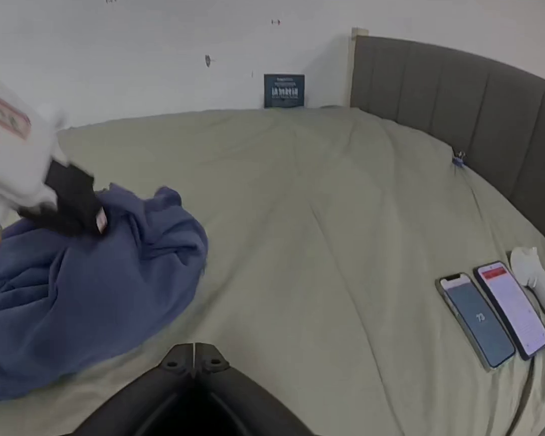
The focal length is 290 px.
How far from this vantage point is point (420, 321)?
0.967 feet

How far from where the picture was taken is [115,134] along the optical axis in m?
0.72

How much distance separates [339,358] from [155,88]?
3.491 ft

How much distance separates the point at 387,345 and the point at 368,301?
0.188ft

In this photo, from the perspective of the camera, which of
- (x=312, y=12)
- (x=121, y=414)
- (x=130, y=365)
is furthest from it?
(x=312, y=12)

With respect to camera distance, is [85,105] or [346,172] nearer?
[346,172]

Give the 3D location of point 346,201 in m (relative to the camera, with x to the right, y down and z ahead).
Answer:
(0.126, -0.028, 0.481)

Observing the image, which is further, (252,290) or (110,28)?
(110,28)

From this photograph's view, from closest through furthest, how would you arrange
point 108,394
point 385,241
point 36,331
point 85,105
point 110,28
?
point 36,331, point 108,394, point 385,241, point 110,28, point 85,105

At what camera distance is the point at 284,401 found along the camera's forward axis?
213 mm

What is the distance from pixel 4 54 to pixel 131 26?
536 millimetres

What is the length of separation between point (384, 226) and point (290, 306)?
0.22m

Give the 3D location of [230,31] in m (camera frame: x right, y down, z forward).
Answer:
(-0.117, -0.704, 0.931)

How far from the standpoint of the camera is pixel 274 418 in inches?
2.53

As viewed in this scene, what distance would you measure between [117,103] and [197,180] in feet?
2.36

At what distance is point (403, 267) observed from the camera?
1.195 ft

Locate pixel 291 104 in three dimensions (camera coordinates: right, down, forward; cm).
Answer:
(9.9, -47.6, 116.4)

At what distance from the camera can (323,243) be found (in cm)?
38.9

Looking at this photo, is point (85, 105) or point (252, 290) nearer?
point (252, 290)

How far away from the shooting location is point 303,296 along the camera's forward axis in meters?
0.31

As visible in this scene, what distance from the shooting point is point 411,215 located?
18.12 inches

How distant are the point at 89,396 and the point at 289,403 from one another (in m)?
0.17

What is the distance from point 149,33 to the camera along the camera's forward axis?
83.4 cm
